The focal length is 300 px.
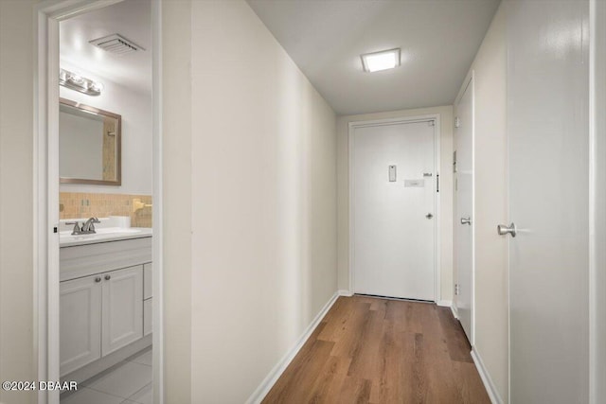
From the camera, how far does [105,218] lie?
260 centimetres

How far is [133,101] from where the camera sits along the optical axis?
2857 mm

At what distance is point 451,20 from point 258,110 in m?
1.30

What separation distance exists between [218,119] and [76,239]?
1.29m

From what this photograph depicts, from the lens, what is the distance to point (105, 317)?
1983 mm

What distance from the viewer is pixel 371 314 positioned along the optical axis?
3059 millimetres

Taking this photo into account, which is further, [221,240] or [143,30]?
[143,30]

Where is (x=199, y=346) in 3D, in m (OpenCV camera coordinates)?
(-0.44, 0.61, 1.25)

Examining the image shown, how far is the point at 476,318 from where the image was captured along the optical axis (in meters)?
2.15

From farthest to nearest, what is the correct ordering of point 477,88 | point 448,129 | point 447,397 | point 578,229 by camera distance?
point 448,129, point 477,88, point 447,397, point 578,229

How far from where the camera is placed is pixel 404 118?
349 centimetres

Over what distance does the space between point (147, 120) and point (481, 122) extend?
2.93 meters

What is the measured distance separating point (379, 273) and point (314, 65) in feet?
8.11

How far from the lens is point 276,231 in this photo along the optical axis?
199cm

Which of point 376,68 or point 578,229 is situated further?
point 376,68

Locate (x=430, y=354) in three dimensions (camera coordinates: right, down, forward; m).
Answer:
(0.97, 1.16, 2.25)

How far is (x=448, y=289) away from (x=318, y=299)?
1548mm

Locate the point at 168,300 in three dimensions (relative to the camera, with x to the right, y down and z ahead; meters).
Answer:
(-0.54, 0.39, 1.17)

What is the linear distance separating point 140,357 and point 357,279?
241 centimetres

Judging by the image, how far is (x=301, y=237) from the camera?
8.10 feet

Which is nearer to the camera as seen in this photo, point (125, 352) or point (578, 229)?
point (578, 229)

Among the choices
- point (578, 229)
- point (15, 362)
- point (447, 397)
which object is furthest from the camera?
point (447, 397)

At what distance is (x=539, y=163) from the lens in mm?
1048
